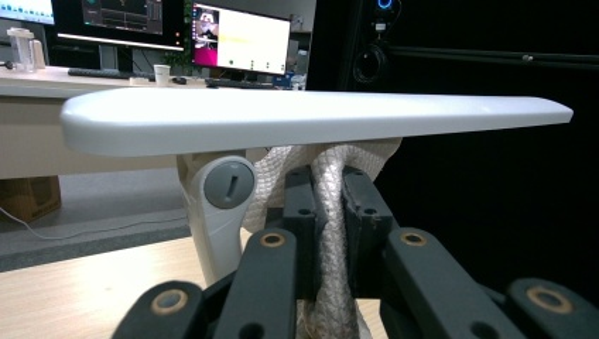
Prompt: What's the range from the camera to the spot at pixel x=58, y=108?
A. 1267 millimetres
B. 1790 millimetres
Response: A. 1267 millimetres

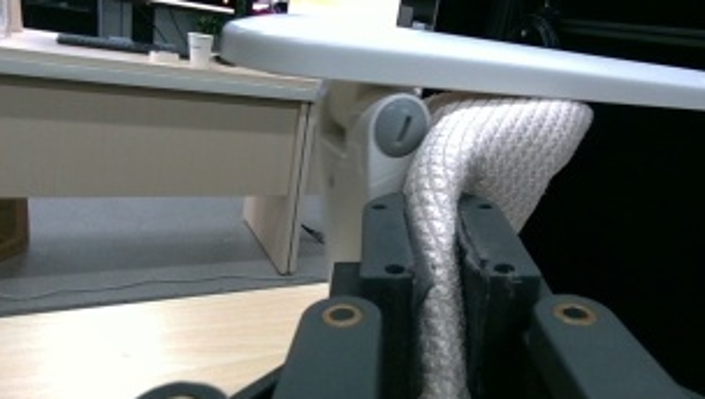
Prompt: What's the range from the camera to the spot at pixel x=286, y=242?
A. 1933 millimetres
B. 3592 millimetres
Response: A. 1933 millimetres

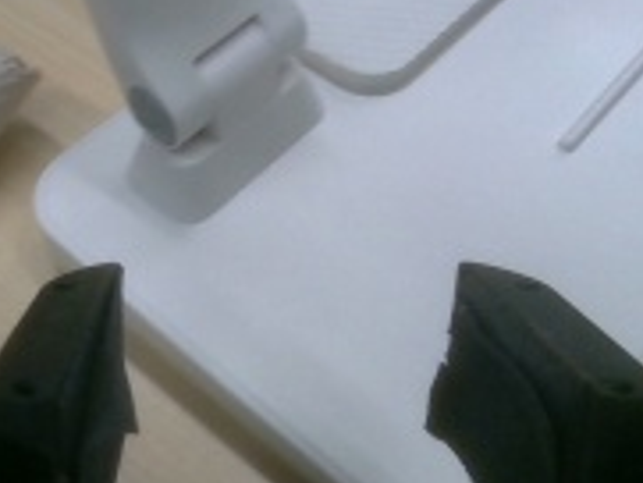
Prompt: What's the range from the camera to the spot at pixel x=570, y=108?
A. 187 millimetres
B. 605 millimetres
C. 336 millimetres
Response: A. 187 millimetres

